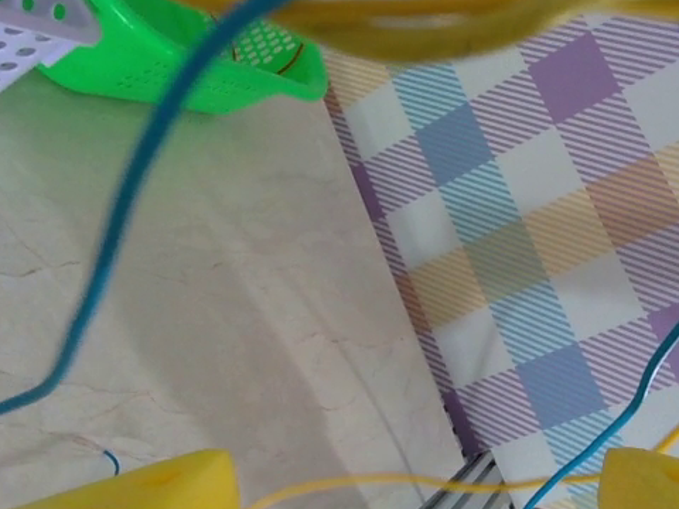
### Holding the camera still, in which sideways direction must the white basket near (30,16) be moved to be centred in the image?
right

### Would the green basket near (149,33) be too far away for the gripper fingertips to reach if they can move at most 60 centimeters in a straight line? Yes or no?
no

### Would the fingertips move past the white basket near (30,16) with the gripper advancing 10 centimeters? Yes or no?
no

